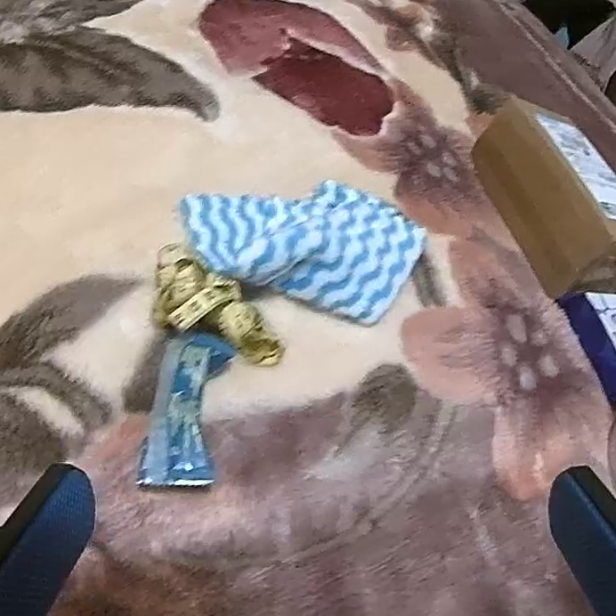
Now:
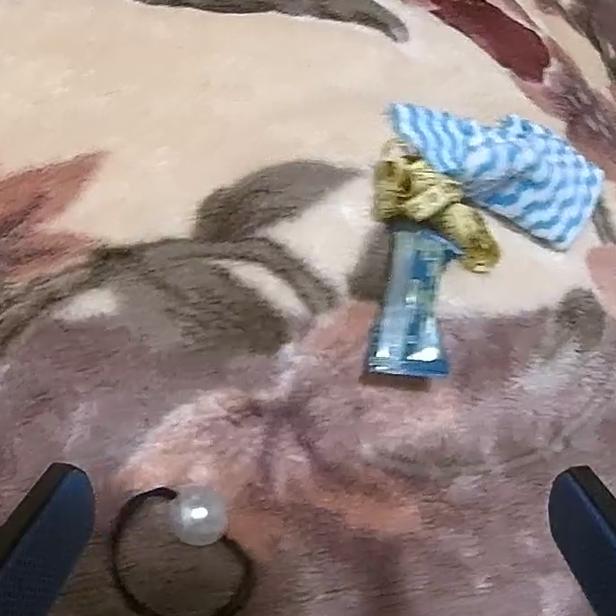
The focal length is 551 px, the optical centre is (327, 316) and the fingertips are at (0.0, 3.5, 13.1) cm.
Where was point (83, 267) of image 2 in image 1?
out of view
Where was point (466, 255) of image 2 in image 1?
[244, 353]
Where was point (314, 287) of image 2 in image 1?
[90, 405]
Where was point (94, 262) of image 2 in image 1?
out of view
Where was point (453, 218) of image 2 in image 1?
[226, 319]
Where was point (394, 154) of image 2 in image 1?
[165, 262]
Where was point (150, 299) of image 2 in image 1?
out of view
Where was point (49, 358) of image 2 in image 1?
out of view
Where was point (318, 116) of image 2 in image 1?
[114, 222]
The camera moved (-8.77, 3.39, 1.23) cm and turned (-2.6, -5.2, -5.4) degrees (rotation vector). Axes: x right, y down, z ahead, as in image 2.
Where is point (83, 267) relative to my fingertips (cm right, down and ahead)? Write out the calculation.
Match in image 1: out of view, so can't triangulate
Depth by eye ≈ 21.1 cm
Right of the camera ≈ -10.1 cm
Down from the camera ≈ -2.0 cm
Offset = (right, down, depth) − fingertips = (-10.1, -2.0, 21.1) − (0.0, 3.5, 13.1) = (-10.1, -5.5, 8.0) cm
Between the fingers? no
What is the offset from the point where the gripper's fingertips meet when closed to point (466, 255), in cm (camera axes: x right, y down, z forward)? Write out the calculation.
Match in image 1: (244, 353)
Lens distortion: small
Without the rotation = (244, 353) rotated by (2.6, 5.2, 5.4) degrees = (293, 322)
Parallax in x = 293 − 466 = -173 px
Pixels from centre = 293 − 327 = -34 px
Depth = (focal length × move right − pixels from centre × move ahead) / parallax = (551 × (-8.77) − (-34) × 1.23) / (-173) = (-4832.27 − (-41.82)) / (-173) = -4790.45 / (-173) = 27.7 cm
Right of the camera = (x − centre x) × depth / focal length = (466 − 327) × 27.7 / 551 = 7.0 cm
Down from the camera = (y − centre y) × depth / focal length = (255 − 316) × 27.7 / 551 = -3.1 cm
Offset = (right, down, depth) − fingertips = (7.0, -3.1, 27.7) − (0.0, 3.5, 13.1) = (7.0, -6.6, 14.6) cm
Between the fingers? no
